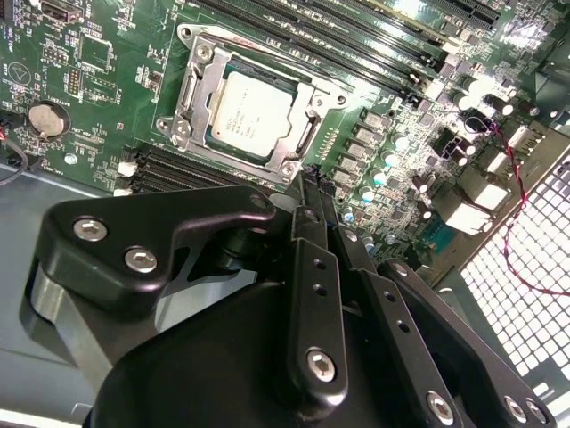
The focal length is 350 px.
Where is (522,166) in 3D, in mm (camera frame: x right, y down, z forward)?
(144, -28, 210)

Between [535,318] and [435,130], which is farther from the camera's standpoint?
[435,130]

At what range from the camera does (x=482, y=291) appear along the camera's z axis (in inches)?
8.27

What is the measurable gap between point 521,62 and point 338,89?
4.08 inches

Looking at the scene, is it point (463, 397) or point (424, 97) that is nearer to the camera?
point (463, 397)

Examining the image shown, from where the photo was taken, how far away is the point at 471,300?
21.6 cm

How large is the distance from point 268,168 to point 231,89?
53 mm

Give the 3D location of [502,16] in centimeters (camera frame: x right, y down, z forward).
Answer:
(11.6, -10.4, 18.5)

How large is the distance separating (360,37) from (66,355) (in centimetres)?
19.1

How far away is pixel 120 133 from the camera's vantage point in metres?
0.222

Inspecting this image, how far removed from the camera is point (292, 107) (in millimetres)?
204

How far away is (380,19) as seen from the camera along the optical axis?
0.184 m

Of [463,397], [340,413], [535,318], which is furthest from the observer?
[535,318]

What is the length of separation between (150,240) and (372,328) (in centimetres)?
5.6

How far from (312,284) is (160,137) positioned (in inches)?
6.89

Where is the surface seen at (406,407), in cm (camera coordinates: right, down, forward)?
(2.3, 3.6, 6.5)

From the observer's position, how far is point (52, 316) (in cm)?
7.3

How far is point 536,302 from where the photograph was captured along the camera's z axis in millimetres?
176

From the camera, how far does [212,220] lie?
0.095 metres

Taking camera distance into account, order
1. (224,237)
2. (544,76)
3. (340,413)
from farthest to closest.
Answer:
1. (544,76)
2. (224,237)
3. (340,413)

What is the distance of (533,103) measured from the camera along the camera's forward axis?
208 millimetres

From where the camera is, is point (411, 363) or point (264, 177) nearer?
point (411, 363)

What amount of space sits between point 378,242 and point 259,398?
0.720 feet
